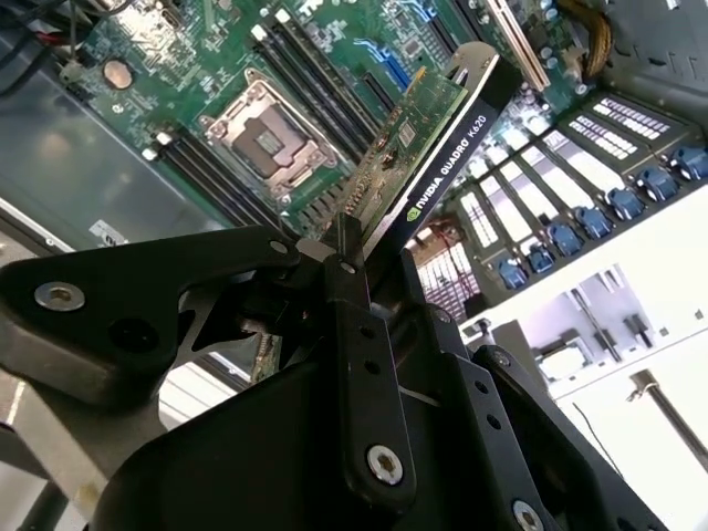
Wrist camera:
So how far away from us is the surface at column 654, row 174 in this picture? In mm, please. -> 261 millimeters.
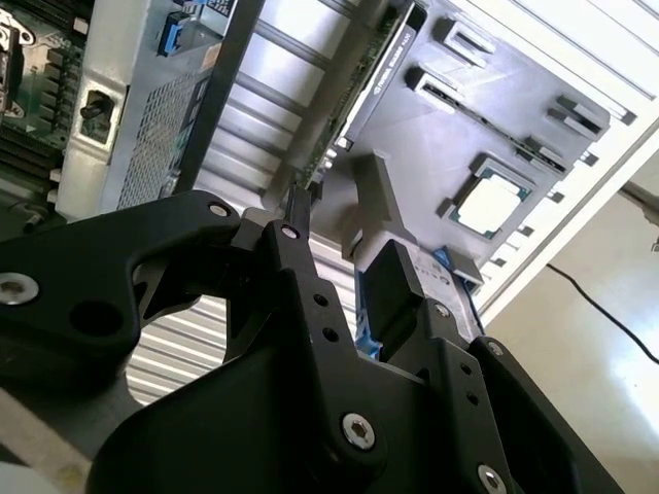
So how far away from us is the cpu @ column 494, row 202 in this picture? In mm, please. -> 340 millimeters.
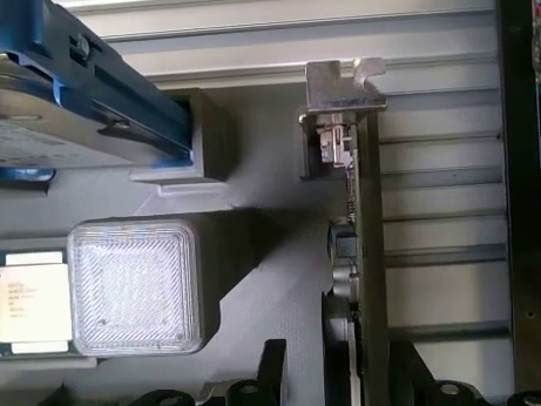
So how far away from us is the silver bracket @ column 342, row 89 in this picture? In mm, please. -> 113 millimeters.
